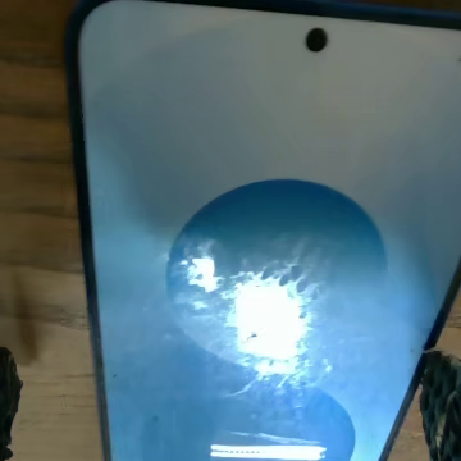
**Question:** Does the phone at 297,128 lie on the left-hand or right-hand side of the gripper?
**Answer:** For alignment with the phone at 297,128, the direction of travel is right.

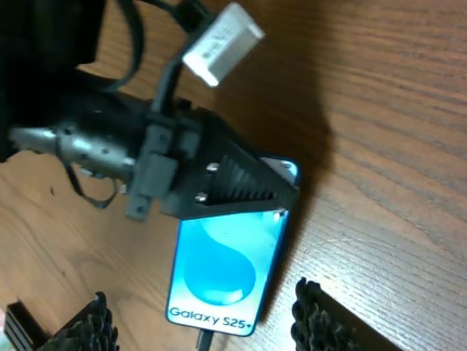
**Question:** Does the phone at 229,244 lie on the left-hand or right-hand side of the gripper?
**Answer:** For alignment with the phone at 229,244, the direction of travel is right.

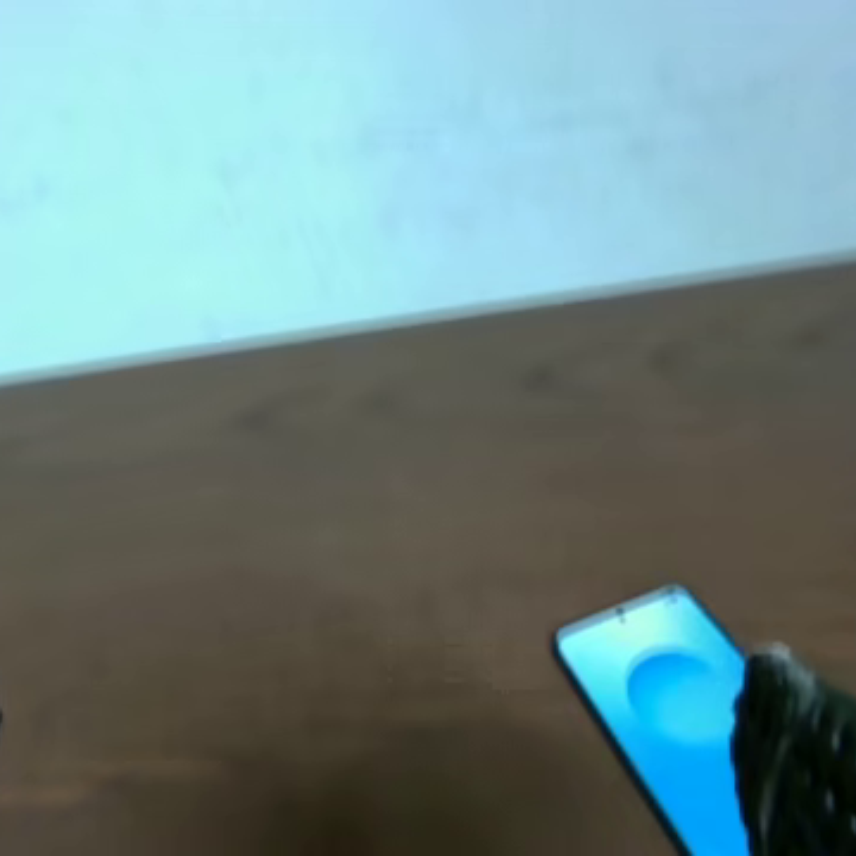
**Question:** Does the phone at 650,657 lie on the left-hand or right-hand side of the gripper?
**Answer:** For alignment with the phone at 650,657, the direction of travel is right.

